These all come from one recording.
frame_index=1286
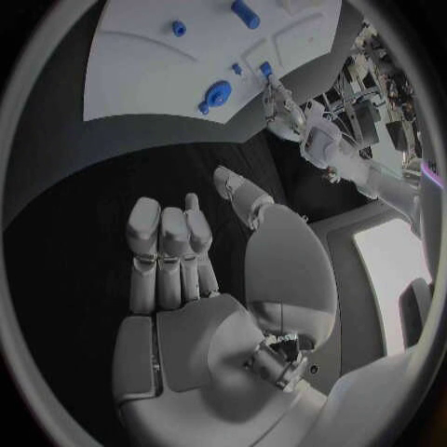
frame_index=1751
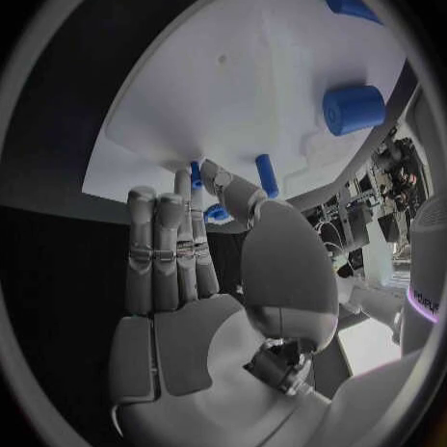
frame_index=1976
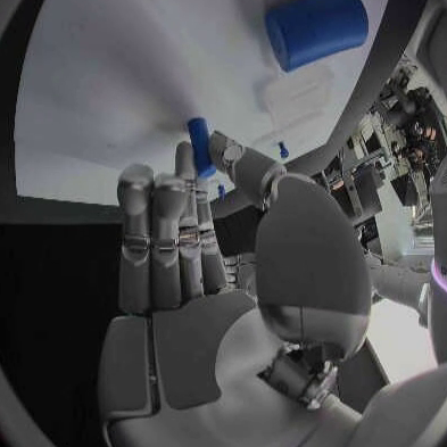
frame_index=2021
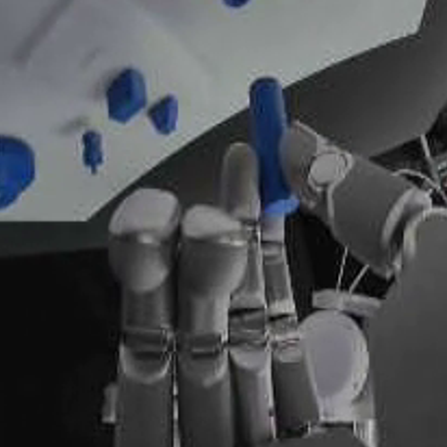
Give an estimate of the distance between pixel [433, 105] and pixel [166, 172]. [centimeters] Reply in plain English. From pixel [433, 105] to pixel [166, 172] it is 40.7 centimetres.
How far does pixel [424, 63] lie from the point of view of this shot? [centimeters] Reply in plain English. From the lens, pixel [424, 63] is about 25.5 centimetres away.
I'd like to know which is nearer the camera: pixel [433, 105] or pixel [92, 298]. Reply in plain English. Comparing pixel [433, 105] with pixel [92, 298], the nearer to the camera is pixel [433, 105].
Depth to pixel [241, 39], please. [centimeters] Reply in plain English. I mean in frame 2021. The scene depth at pixel [241, 39] is 17.9 centimetres.
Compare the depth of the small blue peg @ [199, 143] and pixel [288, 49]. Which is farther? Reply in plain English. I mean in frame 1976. Between the small blue peg @ [199, 143] and pixel [288, 49], the more distant from the lens is the small blue peg @ [199, 143].
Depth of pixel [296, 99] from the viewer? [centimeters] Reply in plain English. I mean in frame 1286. Measured from the camera, pixel [296, 99] is 41.1 centimetres away.
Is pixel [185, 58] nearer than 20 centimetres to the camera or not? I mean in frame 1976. Yes.
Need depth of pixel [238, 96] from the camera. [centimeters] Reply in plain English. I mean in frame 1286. Pixel [238, 96] lies at roughly 26.8 centimetres from the camera.
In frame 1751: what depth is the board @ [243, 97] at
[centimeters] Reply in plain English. The board @ [243, 97] sits 7.7 centimetres from the camera.
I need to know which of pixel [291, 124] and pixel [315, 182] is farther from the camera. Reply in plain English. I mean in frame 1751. Out of pixel [291, 124] and pixel [315, 182], the one further from the camera is pixel [315, 182].
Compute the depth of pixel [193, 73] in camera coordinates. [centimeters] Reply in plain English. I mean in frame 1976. The camera sees pixel [193, 73] at a depth of 8.2 centimetres.
